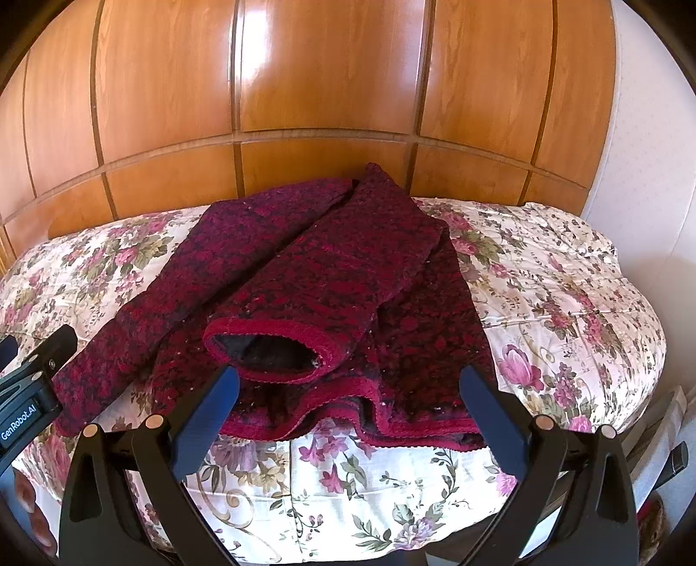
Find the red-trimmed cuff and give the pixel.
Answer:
(270, 348)

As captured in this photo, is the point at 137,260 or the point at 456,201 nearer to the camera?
the point at 137,260

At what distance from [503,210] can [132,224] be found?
2.935 ft

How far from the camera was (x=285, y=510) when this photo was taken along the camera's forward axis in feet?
0.47

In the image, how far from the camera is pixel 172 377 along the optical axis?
0.18m

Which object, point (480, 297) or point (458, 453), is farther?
point (480, 297)

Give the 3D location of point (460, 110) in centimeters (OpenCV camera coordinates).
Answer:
(26.1, -42.4, 48.1)

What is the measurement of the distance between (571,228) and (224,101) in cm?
92.2

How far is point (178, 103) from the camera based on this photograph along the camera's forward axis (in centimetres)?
37.6

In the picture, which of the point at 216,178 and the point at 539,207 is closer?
the point at 216,178

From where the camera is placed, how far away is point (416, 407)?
0.18m

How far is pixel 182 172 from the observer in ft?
1.59

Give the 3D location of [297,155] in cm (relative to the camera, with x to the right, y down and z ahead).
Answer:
(-11.1, -29.6, 52.2)

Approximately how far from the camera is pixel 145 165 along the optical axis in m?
0.45

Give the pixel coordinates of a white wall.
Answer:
(644, 144)

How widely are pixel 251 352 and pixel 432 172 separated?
0.60 metres

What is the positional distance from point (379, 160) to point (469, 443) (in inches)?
22.51

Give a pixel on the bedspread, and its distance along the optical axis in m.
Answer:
(566, 279), 0.413 m

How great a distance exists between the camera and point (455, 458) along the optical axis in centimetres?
18.1

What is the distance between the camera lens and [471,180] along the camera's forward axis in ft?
2.01
